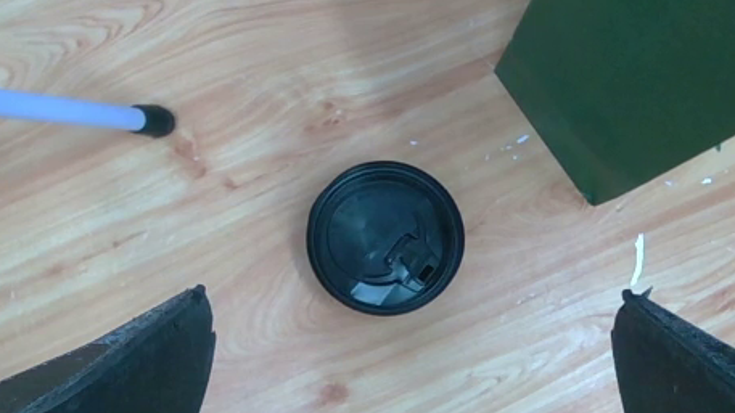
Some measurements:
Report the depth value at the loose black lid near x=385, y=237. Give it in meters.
Approx. 0.416 m
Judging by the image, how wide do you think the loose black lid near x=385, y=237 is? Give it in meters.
Approx. 0.092 m
